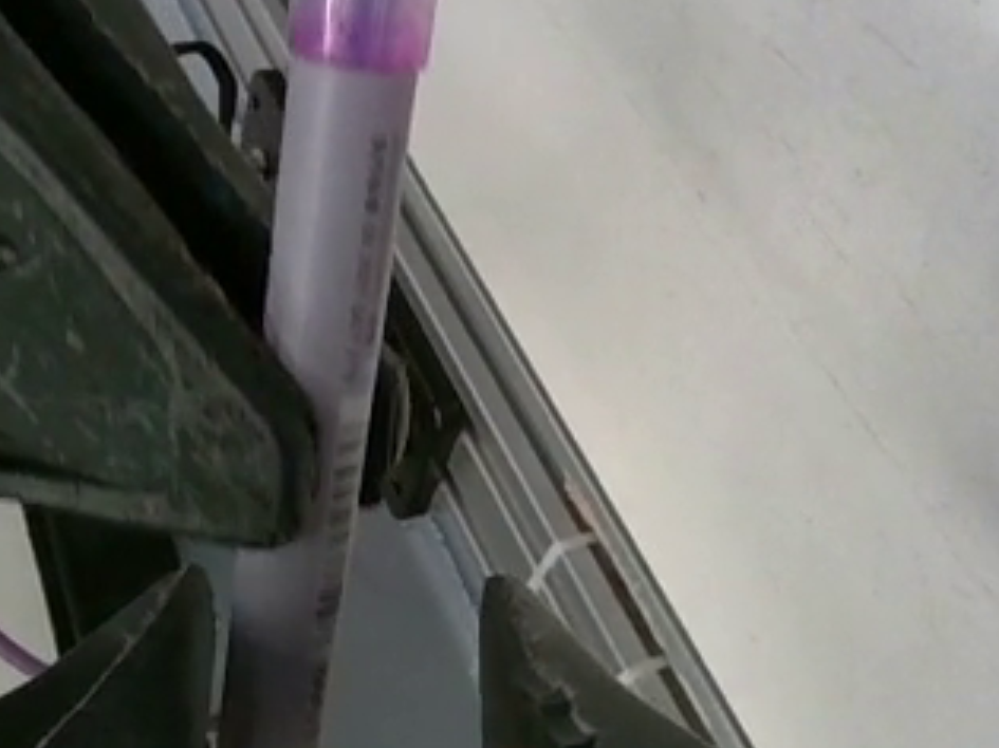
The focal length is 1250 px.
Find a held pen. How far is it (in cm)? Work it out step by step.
Location: (334, 283)
Opposite edges: (273, 250), (392, 265)
Size in the image = √((392 − 273)² + (265 − 250)²) = 120 px
Physical size ≈ 1.1 cm
Depth = focal length × physical size / size in the image = 1250 × 1.1 / 120 = 11.5 cm
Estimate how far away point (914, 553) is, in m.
0.26
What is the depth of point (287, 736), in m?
0.13
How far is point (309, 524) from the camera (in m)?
0.12
